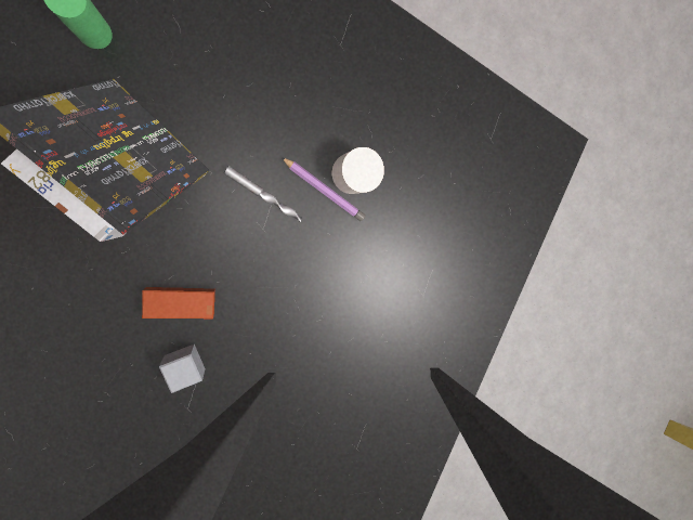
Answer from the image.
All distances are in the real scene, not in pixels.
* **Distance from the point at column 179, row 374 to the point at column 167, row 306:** 2.1 in
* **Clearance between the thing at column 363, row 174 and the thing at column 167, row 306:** 5.3 in
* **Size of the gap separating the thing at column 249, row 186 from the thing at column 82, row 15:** 4.5 in
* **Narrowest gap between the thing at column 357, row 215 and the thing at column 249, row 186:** 1.0 in
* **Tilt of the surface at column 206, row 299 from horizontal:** 0 degrees
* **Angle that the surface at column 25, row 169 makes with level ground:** 0 degrees
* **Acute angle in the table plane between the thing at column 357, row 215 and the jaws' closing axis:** 37 degrees
